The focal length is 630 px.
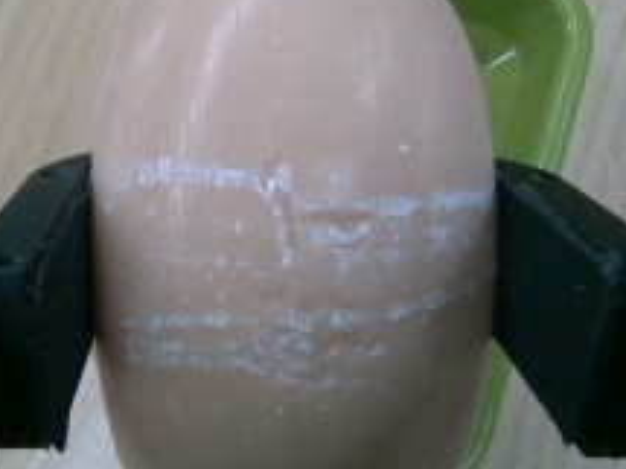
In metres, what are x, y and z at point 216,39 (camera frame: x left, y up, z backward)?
(0.012, 0.024, -0.076)

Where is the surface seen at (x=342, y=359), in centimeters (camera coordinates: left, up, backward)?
(-0.3, -1.4, -7.6)

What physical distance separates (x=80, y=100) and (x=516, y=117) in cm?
12.7

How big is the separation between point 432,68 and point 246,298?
1.47 inches

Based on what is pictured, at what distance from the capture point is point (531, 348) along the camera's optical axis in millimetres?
86

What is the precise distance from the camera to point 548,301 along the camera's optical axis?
8.2 cm

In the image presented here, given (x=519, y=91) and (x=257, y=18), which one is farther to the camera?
(x=519, y=91)

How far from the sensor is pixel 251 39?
7.7 centimetres

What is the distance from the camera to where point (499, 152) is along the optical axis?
174 millimetres

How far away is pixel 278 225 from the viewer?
75mm

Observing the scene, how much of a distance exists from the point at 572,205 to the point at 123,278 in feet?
0.19

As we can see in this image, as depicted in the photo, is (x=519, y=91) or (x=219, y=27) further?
(x=519, y=91)

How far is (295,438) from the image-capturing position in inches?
2.97

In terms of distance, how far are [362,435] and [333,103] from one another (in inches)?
1.55

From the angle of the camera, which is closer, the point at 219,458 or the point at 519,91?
the point at 219,458

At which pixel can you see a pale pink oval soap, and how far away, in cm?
(292,237), 7.5 cm

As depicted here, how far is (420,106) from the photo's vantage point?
0.263 ft

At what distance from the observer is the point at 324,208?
75 millimetres
